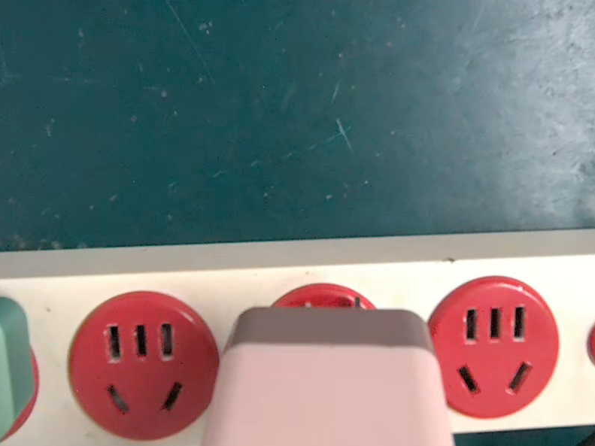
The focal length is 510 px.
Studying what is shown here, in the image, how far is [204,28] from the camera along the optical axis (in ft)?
0.467

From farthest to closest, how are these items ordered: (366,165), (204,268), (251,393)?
(366,165) → (204,268) → (251,393)

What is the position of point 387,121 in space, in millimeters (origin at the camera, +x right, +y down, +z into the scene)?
(27, -28, 147)

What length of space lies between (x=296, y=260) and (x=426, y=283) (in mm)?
34

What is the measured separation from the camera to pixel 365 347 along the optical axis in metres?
0.095

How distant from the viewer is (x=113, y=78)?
14.4 centimetres

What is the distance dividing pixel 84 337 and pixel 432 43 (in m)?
0.119

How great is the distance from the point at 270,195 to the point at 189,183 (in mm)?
24

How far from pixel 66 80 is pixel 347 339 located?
0.105m

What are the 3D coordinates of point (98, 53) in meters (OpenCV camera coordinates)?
(-0.055, -0.044, 0.143)

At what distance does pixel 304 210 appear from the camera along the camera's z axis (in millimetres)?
151

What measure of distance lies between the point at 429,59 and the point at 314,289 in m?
0.072

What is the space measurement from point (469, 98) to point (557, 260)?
0.051m

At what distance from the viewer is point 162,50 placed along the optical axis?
143mm

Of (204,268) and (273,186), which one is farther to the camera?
(273,186)

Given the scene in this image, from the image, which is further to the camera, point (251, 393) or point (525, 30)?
point (525, 30)

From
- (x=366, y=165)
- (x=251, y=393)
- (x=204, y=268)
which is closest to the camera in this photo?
(x=251, y=393)

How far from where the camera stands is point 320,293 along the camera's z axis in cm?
12.7

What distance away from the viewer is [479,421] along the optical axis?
134 millimetres

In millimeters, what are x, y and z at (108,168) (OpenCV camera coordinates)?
(-54, -15, 148)

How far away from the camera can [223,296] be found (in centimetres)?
12.7

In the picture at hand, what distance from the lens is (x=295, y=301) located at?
127 mm
